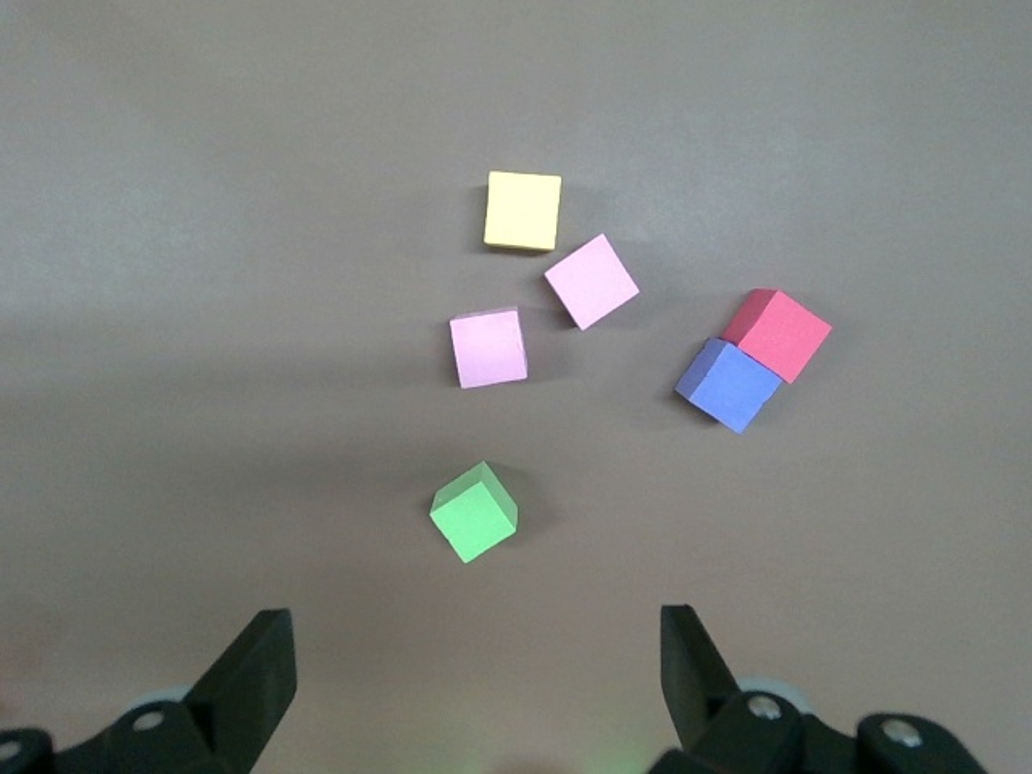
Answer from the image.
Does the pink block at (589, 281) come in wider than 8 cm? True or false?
false
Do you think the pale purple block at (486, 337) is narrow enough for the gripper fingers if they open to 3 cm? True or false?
false
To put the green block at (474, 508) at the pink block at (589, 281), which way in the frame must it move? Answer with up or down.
up
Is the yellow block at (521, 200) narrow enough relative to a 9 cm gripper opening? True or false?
true
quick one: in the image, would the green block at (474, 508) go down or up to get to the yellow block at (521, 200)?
up
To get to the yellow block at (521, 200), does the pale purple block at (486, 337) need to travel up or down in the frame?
up
